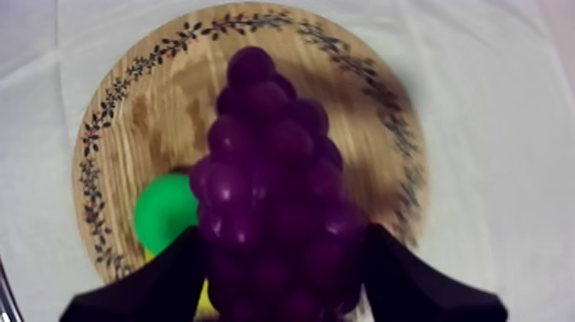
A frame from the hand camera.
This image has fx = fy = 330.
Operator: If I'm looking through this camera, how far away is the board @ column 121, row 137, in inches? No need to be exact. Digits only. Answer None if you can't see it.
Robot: 10
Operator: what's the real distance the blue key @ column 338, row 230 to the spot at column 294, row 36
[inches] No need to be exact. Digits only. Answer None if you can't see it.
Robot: None
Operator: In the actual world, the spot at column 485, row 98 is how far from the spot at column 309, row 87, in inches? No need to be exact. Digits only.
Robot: 7
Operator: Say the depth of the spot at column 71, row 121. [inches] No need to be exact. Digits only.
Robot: 10
